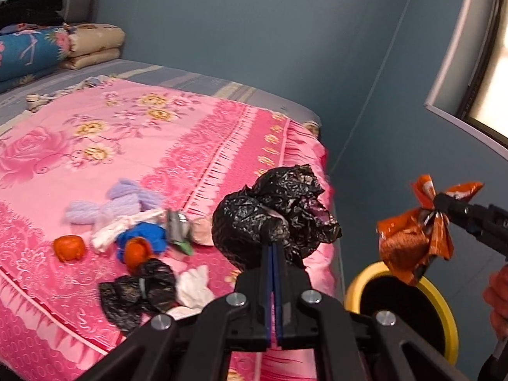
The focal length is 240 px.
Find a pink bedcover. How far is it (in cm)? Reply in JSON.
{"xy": [192, 148], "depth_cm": 65.2}
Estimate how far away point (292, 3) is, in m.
1.29
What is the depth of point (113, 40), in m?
1.31
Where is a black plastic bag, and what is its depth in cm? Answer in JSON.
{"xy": [280, 209], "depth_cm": 14.0}
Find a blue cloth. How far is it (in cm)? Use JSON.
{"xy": [151, 232], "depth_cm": 35.4}
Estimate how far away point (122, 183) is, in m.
0.43
